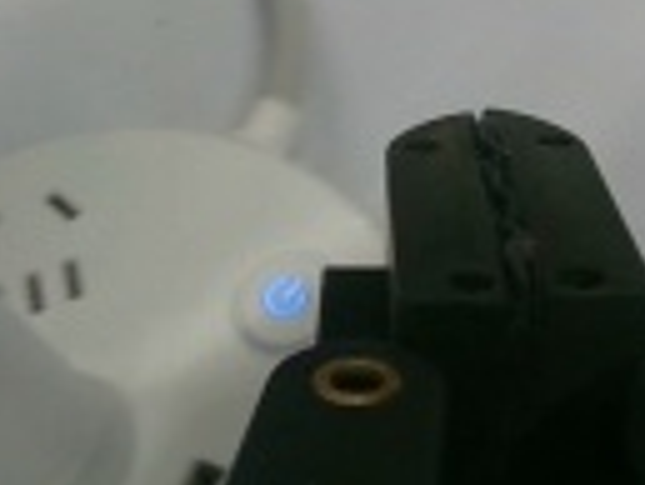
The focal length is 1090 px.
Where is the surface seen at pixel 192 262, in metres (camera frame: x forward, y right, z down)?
(0.173, -0.020, 0.003)

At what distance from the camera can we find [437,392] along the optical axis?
71 mm

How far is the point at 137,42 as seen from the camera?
23.9cm

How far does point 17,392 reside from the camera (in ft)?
0.456

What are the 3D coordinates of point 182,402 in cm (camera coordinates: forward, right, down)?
(16.2, -2.0, 2.3)

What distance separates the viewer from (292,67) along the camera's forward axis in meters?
0.226

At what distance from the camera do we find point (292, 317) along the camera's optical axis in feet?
0.541

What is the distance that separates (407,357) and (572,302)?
0.013m

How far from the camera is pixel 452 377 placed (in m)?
0.079

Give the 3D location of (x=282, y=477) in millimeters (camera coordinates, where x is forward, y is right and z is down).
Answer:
(65, -2, 14)

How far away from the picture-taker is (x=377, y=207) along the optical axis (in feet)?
0.674

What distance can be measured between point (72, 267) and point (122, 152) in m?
0.023

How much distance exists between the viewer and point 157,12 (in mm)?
242

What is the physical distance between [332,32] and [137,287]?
8.2 centimetres

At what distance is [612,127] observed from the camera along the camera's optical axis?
203 mm
